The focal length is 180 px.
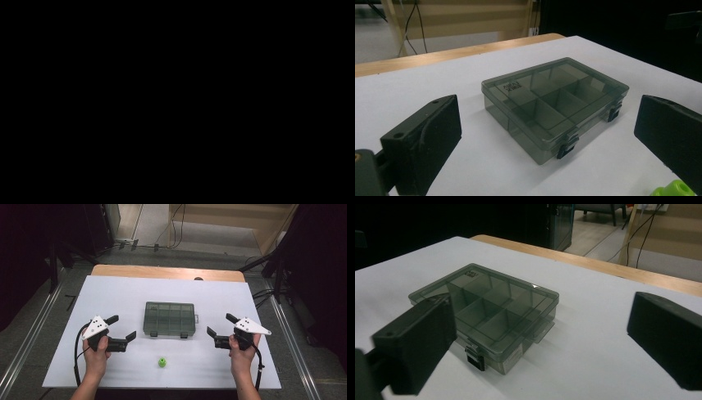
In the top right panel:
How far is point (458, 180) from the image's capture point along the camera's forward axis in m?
0.18

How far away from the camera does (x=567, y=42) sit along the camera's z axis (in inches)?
23.13

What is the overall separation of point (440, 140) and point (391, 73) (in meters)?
0.33

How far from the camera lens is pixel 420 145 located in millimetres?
61

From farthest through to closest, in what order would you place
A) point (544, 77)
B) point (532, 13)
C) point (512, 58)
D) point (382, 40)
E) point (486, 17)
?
point (382, 40) → point (532, 13) → point (486, 17) → point (512, 58) → point (544, 77)

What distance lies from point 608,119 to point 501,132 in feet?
0.55

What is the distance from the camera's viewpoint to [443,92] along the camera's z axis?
0.29 metres

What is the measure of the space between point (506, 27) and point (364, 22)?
2.10 metres

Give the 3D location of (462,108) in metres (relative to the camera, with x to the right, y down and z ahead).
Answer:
(-0.100, 0.015, 0.270)

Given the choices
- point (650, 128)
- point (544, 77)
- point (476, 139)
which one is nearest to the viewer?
point (650, 128)

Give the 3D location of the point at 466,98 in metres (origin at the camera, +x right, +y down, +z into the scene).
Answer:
(-0.101, 0.000, 0.290)

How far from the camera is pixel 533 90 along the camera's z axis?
264 millimetres

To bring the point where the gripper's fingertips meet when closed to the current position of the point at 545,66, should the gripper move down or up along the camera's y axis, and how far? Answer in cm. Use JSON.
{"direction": "up", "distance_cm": 5.9}

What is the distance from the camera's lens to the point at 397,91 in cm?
28.2

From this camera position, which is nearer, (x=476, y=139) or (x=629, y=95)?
(x=476, y=139)

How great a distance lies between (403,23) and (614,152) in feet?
5.07

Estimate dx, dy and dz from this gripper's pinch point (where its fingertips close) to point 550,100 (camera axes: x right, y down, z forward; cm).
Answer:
(2.2, 0.2, 15.2)

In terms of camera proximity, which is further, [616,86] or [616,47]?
[616,47]

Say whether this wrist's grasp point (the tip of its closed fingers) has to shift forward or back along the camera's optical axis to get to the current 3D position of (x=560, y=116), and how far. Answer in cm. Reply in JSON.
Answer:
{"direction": "forward", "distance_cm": 10.3}

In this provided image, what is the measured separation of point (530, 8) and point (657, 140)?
1929 mm

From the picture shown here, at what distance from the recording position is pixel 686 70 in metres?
0.76

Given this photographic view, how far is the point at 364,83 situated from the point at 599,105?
14.51 inches

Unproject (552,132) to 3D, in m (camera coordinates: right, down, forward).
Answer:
(0.026, 0.037, 0.191)

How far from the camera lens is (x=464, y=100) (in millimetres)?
285

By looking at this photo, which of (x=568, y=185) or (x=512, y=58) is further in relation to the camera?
(x=512, y=58)

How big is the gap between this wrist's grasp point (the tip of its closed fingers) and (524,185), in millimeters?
118

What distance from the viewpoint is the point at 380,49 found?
5.980ft
